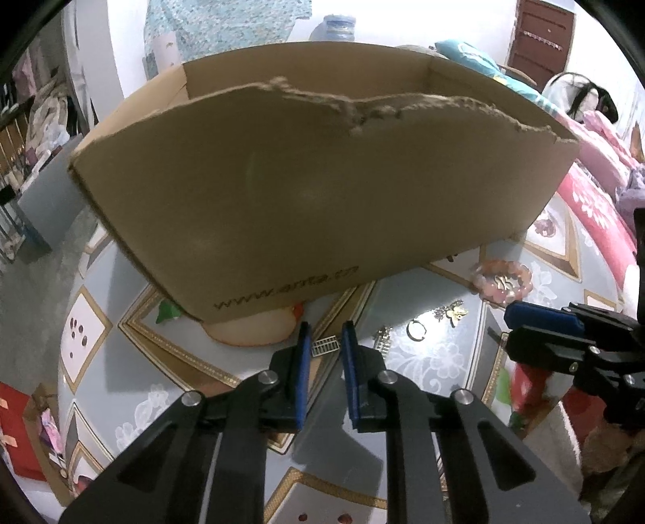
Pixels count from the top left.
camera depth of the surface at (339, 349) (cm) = 12
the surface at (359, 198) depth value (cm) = 8
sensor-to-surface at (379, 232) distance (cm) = 10
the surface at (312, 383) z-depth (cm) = 11
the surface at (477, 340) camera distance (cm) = 12
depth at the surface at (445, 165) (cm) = 8
